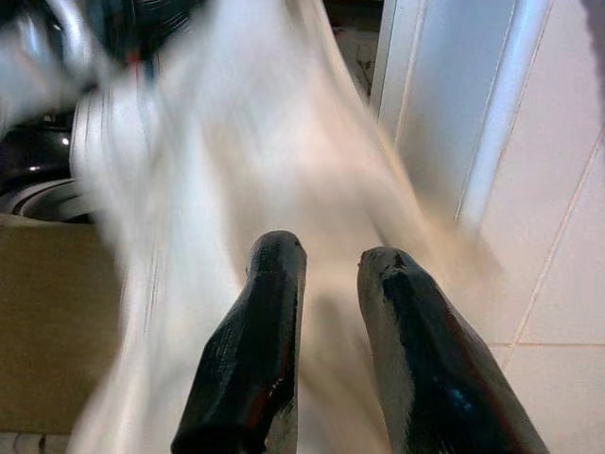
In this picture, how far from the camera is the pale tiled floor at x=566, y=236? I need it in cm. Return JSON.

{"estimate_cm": 23.7}

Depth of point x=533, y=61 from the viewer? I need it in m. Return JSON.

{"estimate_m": 0.194}

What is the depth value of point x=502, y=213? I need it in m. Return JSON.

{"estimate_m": 0.227}

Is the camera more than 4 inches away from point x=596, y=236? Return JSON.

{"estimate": true}

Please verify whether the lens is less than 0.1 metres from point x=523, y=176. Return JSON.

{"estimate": false}

